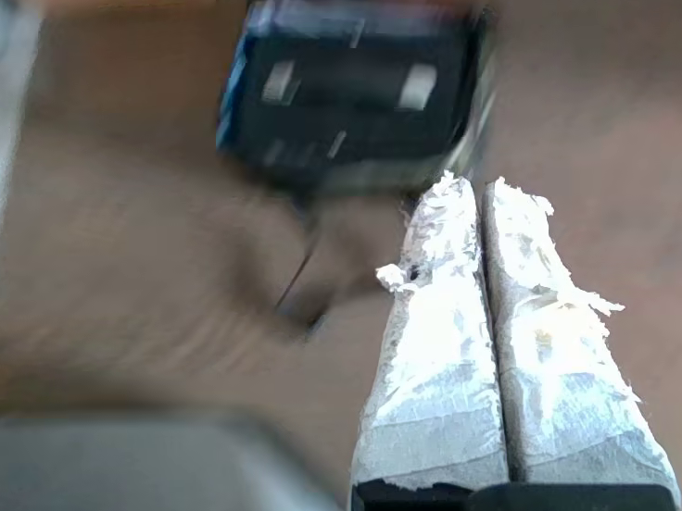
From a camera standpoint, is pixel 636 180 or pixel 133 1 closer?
pixel 636 180

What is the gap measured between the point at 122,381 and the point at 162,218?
22.9 cm

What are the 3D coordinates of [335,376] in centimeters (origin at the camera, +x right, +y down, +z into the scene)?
(-0.3, 15.1, 76.1)

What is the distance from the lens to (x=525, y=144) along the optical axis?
77.8cm

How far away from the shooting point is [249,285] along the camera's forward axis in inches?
32.55

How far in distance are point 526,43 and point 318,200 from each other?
0.374 m

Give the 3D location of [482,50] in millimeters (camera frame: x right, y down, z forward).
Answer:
(168, -243, 681)

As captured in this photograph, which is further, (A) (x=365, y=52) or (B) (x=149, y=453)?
(A) (x=365, y=52)

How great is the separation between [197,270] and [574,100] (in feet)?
1.859

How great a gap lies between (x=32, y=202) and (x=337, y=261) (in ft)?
1.582

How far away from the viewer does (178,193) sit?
0.896 m

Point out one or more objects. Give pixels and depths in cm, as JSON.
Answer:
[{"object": "case", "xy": [348, 107], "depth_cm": 69.0}]

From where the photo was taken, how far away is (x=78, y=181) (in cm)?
94.5

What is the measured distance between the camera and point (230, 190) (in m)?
0.877

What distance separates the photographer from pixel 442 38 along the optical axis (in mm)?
696

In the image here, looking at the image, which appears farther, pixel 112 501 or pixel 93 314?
pixel 93 314

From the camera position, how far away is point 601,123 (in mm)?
758

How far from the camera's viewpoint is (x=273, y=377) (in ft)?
2.563
